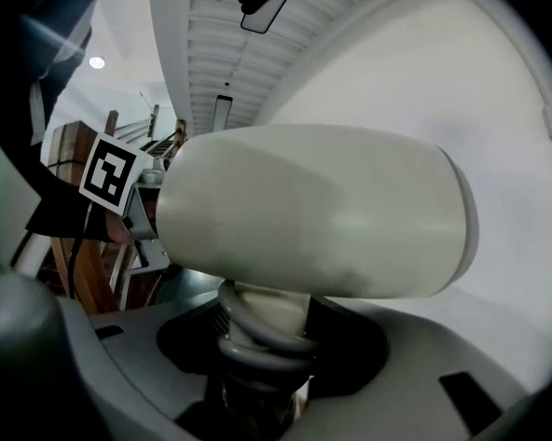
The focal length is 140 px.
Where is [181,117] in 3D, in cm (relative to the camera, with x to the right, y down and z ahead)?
(-133.1, -147.2, 152.5)

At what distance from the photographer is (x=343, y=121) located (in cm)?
62.3

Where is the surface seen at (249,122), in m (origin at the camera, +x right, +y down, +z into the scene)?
(-0.454, -1.711, 2.166)

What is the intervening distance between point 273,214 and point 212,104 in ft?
7.687

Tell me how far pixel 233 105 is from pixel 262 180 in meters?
2.352

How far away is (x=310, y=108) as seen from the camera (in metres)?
0.843

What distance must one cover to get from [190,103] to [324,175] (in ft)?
7.521

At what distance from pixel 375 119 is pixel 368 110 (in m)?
0.067

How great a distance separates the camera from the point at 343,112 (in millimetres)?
611

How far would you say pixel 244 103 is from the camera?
1.630 metres

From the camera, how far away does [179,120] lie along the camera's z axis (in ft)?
5.045

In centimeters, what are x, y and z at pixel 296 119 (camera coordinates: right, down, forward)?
(17.0, -80.8, 99.5)

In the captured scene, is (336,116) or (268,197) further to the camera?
(336,116)

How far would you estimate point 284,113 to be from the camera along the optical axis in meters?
1.153

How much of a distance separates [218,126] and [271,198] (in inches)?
91.59

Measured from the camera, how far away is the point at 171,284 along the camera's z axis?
117.4 cm

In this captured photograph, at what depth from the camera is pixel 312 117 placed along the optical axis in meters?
0.833

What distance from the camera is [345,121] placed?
61.3cm

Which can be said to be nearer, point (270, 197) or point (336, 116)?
point (270, 197)

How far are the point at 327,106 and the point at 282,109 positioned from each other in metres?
0.667

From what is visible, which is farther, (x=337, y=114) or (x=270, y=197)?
(x=337, y=114)
